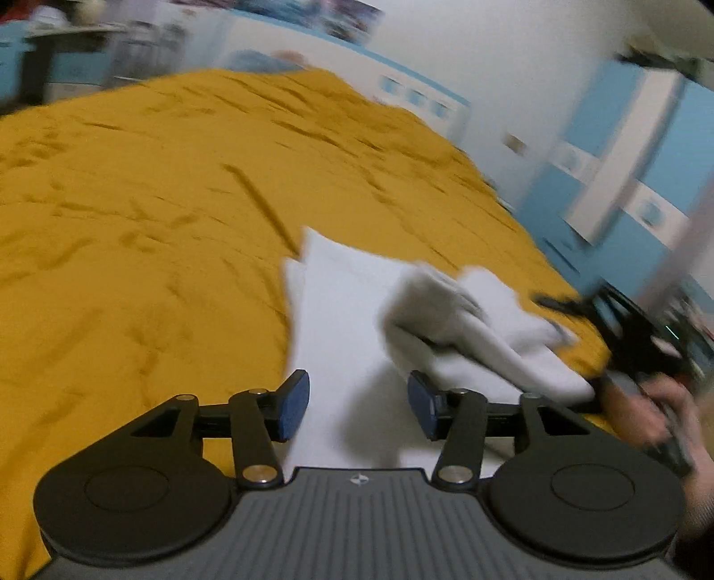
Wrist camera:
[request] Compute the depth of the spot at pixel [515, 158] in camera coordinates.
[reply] 1.84 metres.
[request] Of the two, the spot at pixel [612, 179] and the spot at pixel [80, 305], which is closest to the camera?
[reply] The spot at pixel [80, 305].
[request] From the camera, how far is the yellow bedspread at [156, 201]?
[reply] 0.31 metres.
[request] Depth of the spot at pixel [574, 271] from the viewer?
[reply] 1.54 metres.
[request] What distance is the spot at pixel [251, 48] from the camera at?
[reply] 1.34 metres.
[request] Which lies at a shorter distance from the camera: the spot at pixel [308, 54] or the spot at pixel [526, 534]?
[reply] The spot at pixel [526, 534].
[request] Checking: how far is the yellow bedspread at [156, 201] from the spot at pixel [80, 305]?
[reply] 0.20 metres.
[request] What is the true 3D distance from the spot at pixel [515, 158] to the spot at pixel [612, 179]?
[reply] 0.67 metres.
